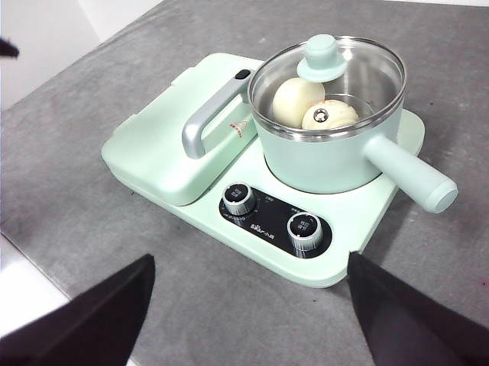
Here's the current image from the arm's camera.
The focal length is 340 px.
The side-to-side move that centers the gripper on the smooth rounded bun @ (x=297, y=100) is 5.1 centimetres to the right.
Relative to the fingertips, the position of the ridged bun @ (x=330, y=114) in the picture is higher.
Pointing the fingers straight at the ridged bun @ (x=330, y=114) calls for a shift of 8.1 centimetres to the right and 0.9 centimetres up.
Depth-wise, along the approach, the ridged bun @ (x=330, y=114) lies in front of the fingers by 24.7 centimetres.
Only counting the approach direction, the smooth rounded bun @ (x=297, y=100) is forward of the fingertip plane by 28.1 centimetres.
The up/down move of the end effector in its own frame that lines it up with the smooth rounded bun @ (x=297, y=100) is 1.9 centimetres up.
